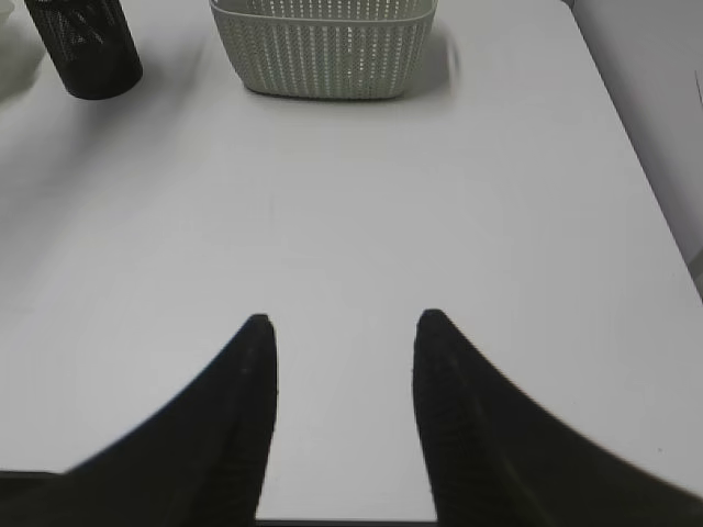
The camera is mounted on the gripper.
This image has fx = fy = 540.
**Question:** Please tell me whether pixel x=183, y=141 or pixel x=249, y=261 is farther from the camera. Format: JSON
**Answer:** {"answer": "pixel x=183, y=141"}

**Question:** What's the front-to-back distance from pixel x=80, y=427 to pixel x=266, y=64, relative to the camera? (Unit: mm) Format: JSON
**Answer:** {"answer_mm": 158}

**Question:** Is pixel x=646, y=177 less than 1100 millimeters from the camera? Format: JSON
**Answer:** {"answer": true}

